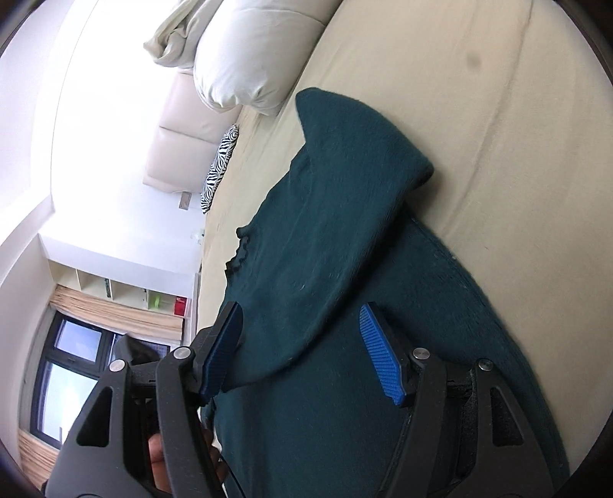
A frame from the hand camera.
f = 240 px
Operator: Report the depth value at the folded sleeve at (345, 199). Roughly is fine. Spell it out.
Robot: sixteen centimetres
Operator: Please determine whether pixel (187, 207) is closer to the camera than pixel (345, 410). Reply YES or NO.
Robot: NO
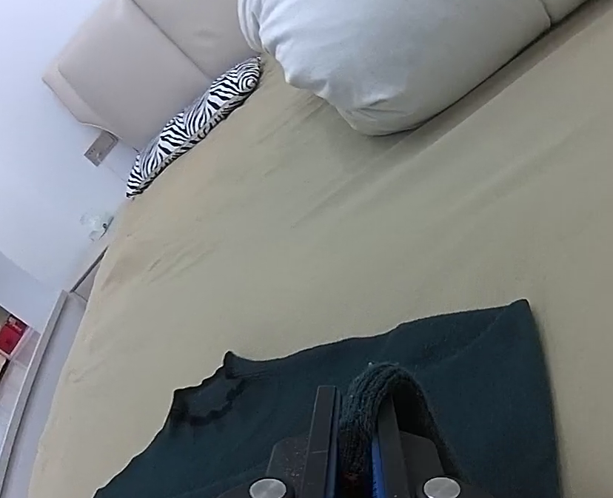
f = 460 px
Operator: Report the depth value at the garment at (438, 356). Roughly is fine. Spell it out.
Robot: twenty-seven centimetres
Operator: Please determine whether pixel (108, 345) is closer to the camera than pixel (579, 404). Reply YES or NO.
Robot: NO
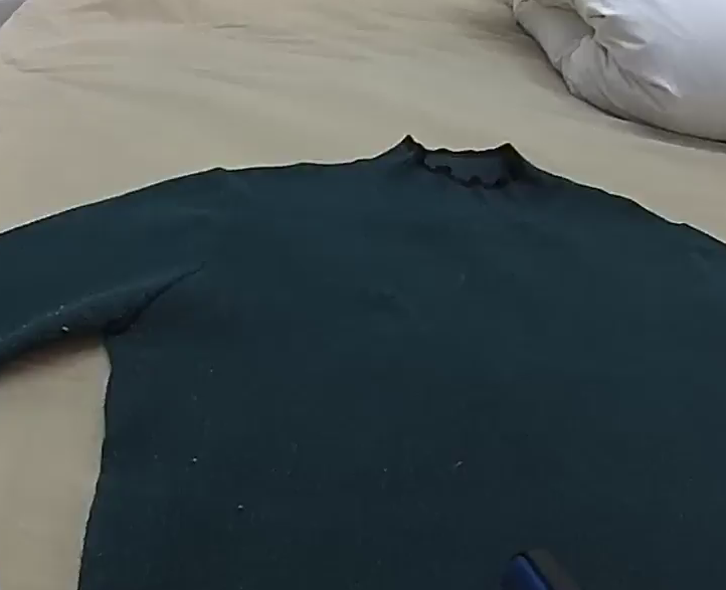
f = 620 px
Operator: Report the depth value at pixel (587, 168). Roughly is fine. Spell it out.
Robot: fifty-six centimetres
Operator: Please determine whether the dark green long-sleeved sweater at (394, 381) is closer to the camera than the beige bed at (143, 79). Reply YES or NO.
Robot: YES
